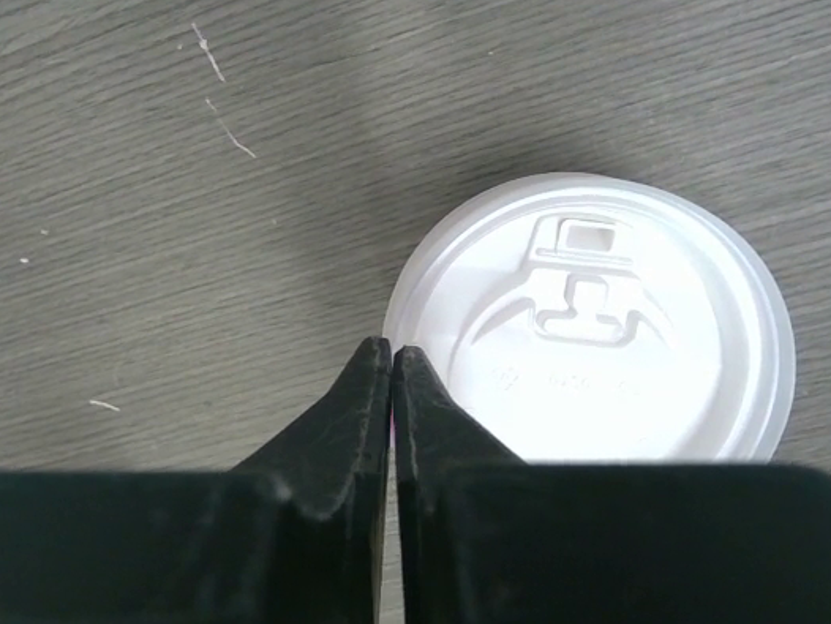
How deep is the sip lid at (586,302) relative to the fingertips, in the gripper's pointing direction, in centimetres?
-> 1.2 centimetres.
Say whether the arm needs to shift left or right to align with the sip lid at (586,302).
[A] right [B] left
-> A
